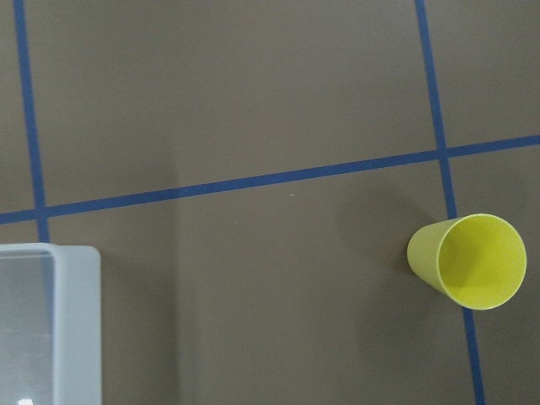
Q1. how far away is the spot at pixel column 199, row 158 from the camera in this shot
(Unit: millimeters)
A1. Approximately 395 millimeters.

Q2. Would the spot at pixel column 319, row 46 be more than 250 millimeters from the camera in this shot? Reply YES or NO.
A2. YES.

Q3. How far away does the spot at pixel column 483, row 233 sit from the point where this was shot? (Unit: millimeters)
A3. Approximately 365 millimeters.

Q4. Distance of the spot at pixel column 498, row 245 from the lens? (Unit: millimeters)
A4. Approximately 357 millimeters.

Q5. Calculate the distance from the spot at pixel column 498, row 245 to the spot at pixel column 199, row 158. (Unit: millimeters)
A5. Approximately 294 millimeters.

Q6. The spot at pixel column 209, row 45 — depth? (Unit: millimeters)
A6. Approximately 401 millimeters.

Q7. Let me know the depth of the spot at pixel column 223, row 259. (Unit: millimeters)
A7. Approximately 392 millimeters.

Q8. What distance is there between the spot at pixel column 483, row 233 and the spot at pixel column 209, row 45? (Unit: millimeters)
A8. Approximately 323 millimeters.

